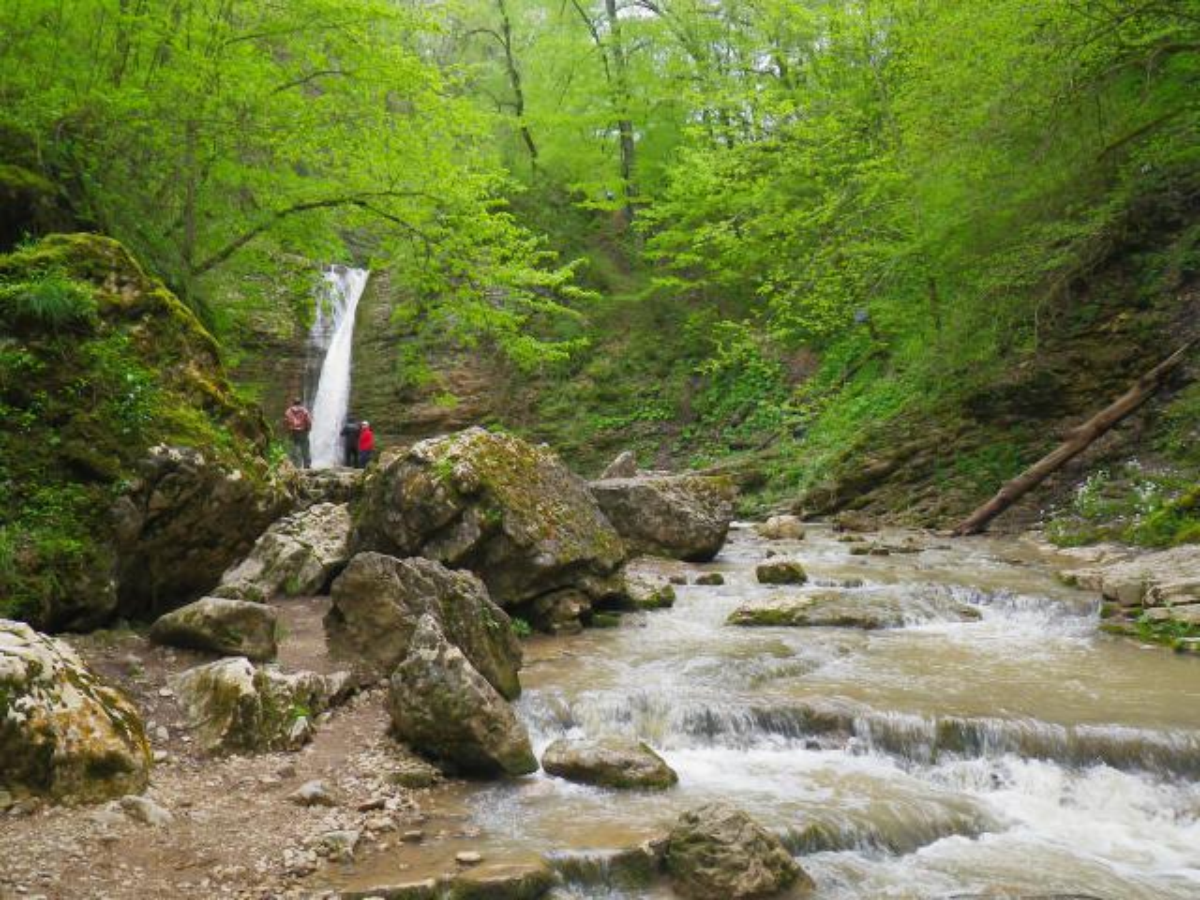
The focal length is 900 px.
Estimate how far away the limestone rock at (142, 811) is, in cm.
414.5
